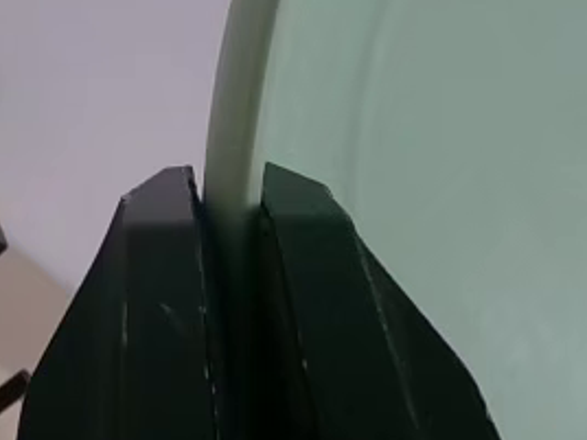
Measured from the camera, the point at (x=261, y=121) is 3 inches away.
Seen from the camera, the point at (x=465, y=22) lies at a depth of 5 inches.
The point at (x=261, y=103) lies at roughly 3 inches from the camera.
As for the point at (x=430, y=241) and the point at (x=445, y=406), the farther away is the point at (x=430, y=241).
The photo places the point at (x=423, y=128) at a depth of 5 inches.
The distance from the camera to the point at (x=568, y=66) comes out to 6 inches.
